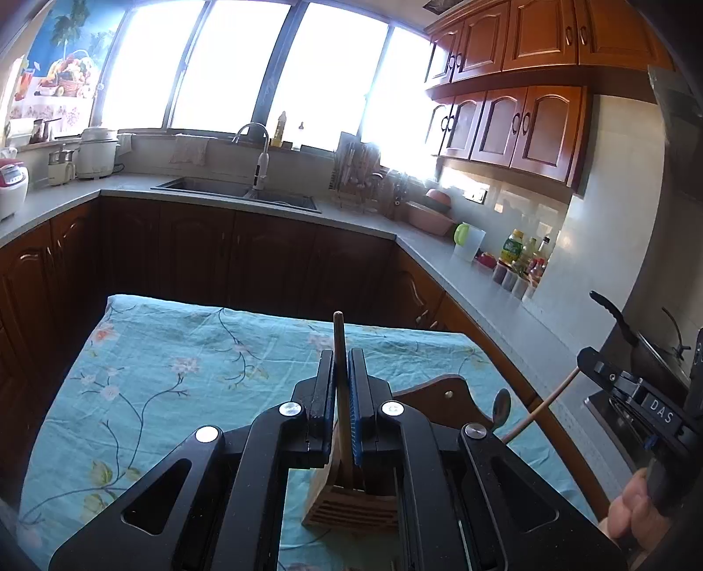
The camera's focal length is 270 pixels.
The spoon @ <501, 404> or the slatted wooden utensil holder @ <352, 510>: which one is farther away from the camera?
It's the spoon.
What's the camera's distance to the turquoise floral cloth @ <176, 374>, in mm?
About 308 millimetres from the camera.
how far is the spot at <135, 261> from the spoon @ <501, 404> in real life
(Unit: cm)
My estimate is 138.0 centimetres.
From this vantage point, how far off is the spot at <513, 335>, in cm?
57.4 centimetres.
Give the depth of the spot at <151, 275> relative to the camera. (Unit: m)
It's roughly 1.059 metres from the lens.
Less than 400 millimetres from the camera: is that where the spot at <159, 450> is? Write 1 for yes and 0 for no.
1
